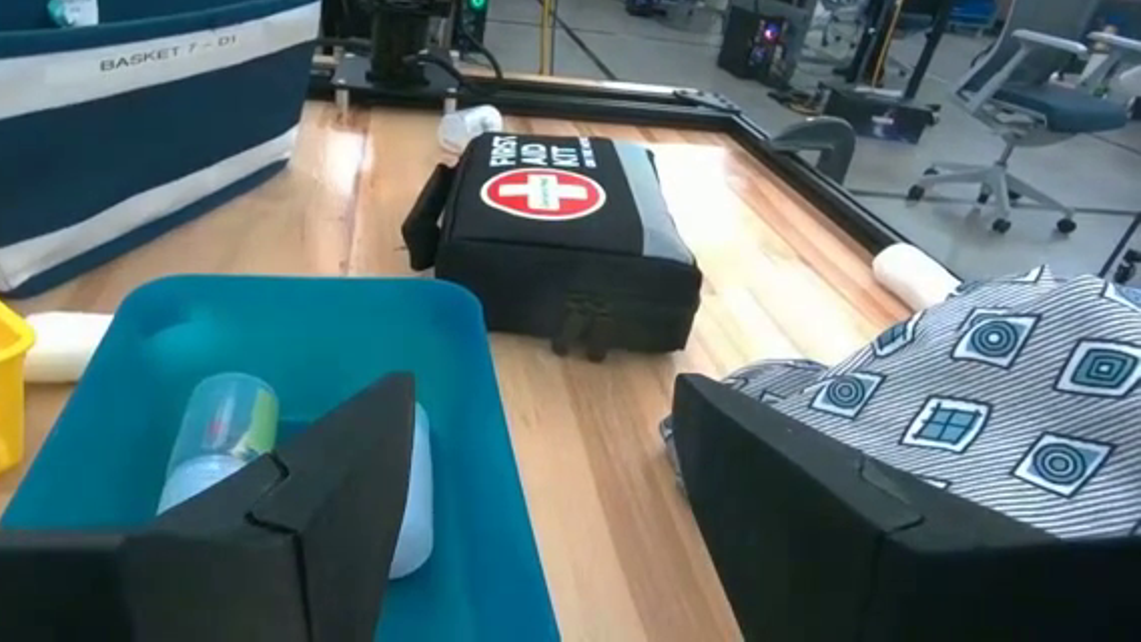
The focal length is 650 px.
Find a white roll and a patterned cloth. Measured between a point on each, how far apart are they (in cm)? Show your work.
White roll: pixel (911, 273), depth ≈ 42.2 cm
Patterned cloth: pixel (987, 398), depth ≈ 19.9 cm
Difference across the image ≈ 12.8 cm
Depth difference = 42.2 - 19.9 = 22.3 cm
Straight-line distance = √(difference across the image² + depth difference²) = √(12.8² + 22.3²) = 25.7 cm
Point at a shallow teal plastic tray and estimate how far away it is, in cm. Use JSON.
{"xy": [319, 334], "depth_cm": 26.2}
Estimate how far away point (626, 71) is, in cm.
432.3
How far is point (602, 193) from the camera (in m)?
0.353
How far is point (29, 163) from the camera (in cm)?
29.3
